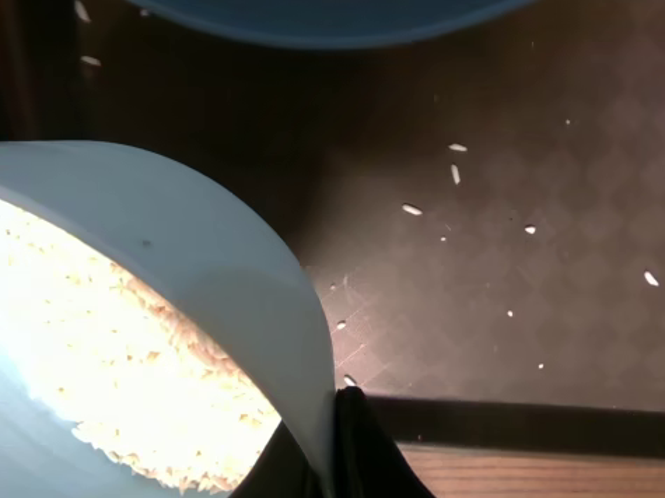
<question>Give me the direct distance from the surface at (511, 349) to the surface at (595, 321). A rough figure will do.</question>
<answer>~32 mm.</answer>
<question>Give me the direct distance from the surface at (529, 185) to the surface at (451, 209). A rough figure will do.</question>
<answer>~27 mm.</answer>
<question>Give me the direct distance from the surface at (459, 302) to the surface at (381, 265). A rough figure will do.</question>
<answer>~33 mm.</answer>
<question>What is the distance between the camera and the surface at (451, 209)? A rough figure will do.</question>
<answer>~159 mm.</answer>
